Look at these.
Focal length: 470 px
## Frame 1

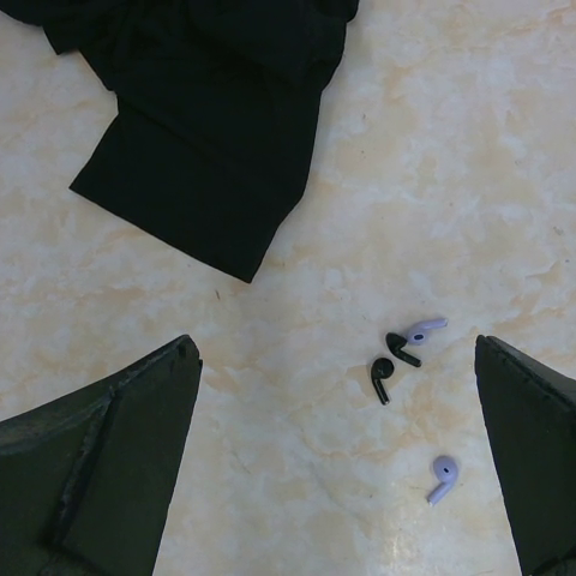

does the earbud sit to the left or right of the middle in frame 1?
right
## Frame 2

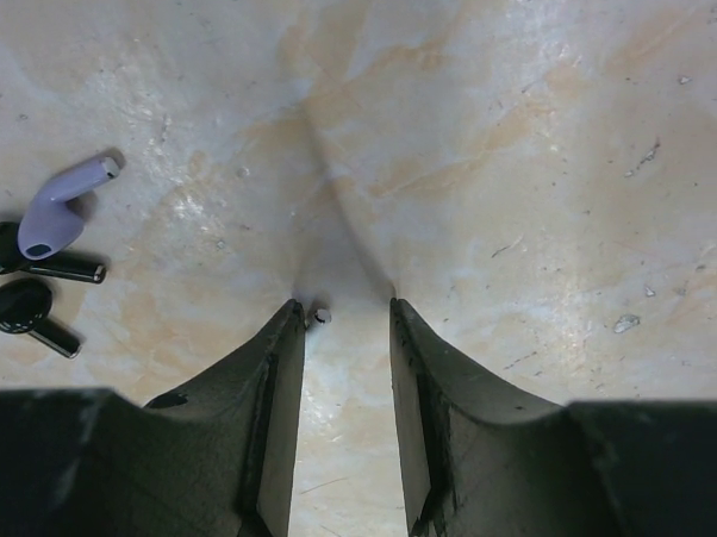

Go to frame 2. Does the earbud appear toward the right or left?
left
